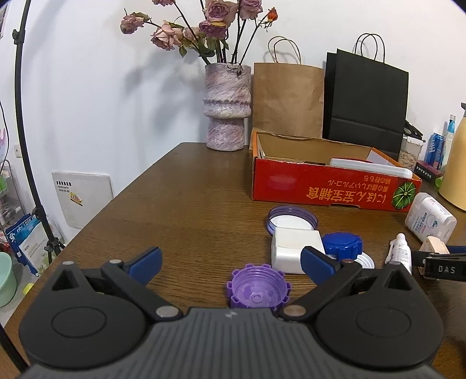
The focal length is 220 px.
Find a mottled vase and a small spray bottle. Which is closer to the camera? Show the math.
Mottled vase: at (227, 98), depth ≈ 50.3 cm
Small spray bottle: at (400, 252), depth ≈ 18.9 cm
Compare the depths: 18.9 < 50.3
Answer: small spray bottle
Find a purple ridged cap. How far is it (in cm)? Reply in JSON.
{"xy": [253, 286], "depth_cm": 17.1}
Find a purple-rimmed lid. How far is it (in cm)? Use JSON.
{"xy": [287, 216], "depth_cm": 29.7}
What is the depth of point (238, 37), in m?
0.417
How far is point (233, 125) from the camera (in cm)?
55.6
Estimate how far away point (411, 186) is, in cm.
29.4
